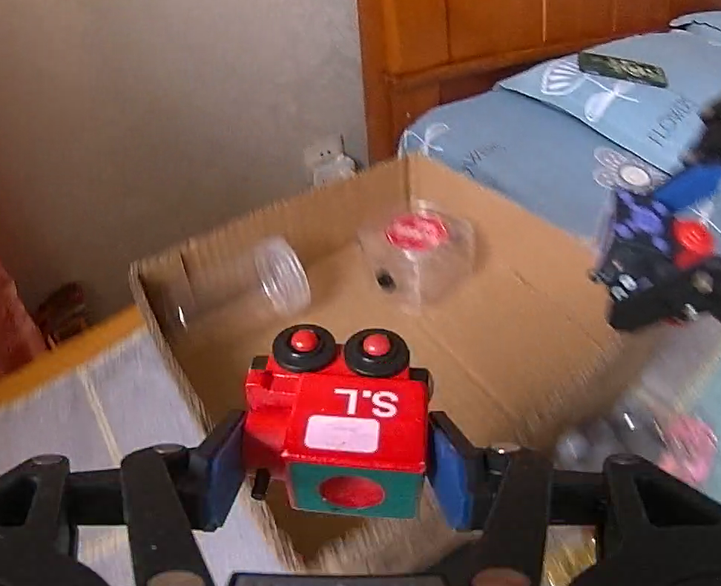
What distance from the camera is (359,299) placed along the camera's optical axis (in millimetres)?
408

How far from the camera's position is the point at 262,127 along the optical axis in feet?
3.209

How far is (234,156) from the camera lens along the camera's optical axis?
0.981 m

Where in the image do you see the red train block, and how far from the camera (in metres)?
[338,425], 0.133 metres

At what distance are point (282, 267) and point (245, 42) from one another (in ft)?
2.151

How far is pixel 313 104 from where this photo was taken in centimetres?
101.1

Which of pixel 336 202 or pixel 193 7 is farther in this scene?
pixel 193 7

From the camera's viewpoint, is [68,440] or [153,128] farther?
[153,128]

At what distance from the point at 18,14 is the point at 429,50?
654 millimetres

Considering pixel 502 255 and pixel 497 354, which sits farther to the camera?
pixel 502 255

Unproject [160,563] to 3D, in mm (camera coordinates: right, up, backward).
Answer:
(-26, -35, -62)

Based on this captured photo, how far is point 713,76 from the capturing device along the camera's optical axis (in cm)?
85.0

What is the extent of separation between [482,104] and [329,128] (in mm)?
316

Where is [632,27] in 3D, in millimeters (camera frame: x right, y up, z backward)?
(651, 626, -1088)

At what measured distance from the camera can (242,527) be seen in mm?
287

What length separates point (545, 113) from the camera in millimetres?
875

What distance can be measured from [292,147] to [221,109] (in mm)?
176

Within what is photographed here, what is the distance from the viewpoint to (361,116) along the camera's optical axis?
109.3 centimetres
